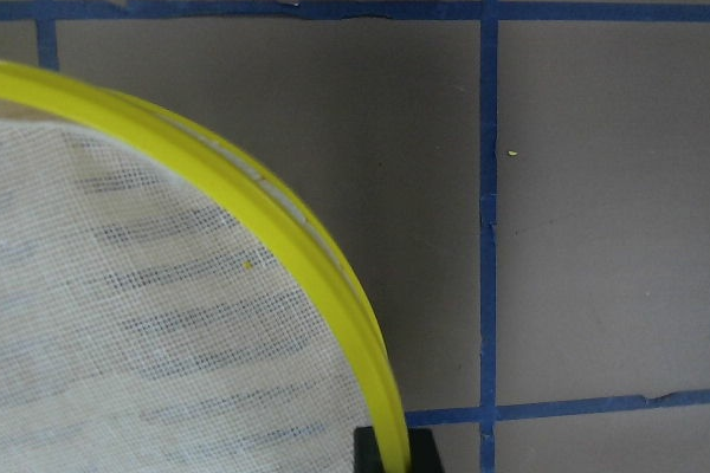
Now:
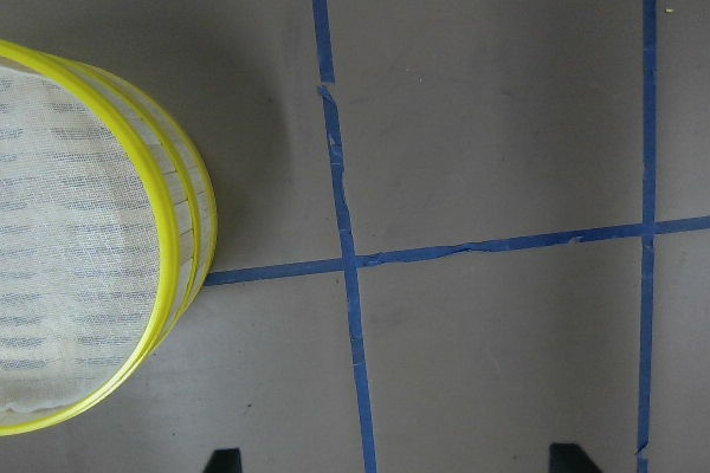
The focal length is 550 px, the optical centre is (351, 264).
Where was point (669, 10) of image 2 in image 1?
[511, 153]
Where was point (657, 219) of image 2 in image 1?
[497, 403]
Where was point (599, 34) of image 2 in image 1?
[423, 177]
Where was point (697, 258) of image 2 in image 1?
[547, 451]
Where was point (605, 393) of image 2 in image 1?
out of view
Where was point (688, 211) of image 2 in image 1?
[535, 394]
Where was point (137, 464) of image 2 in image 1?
out of view
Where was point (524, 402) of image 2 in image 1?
out of view
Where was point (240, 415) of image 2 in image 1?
out of view
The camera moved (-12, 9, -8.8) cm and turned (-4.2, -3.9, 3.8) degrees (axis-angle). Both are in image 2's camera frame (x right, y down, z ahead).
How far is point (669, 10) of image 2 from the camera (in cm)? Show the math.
Match in image 1: (511, 153)
Lens distortion: small
Corrected for the turn = (511, 153) rotated by (4.2, 3.9, -3.8) degrees = (546, 95)
Parallax in x = 546 − 669 = -123 px
Pixels from centre = 546 − 351 = 195 px
Depth = (focal length × move right − pixels from centre × move ahead) ÷ parallax = (550 × (-12) − 195 × (-8.8)) ÷ (-123) = (-6600 − (-1716)) ÷ (-123) = -4884 ÷ (-123) = 39.7 cm
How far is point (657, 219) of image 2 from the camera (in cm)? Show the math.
Match in image 1: (497, 403)
Lens distortion: small
Corrected for the turn = (497, 403) rotated by (4.2, 3.9, -3.8) degrees = (543, 352)
Parallax in y = 352 − 219 = 133 px
Pixels from centre = 352 − 264 = 88 px
Depth = (focal length × move down − pixels from centre × move ahead) ÷ parallax = (550 × 9 − 88 × (-8.8)) ÷ 133 = (4950 − (-774.4)) ÷ 133 = 5724.4 ÷ 133 = 43.0 cm
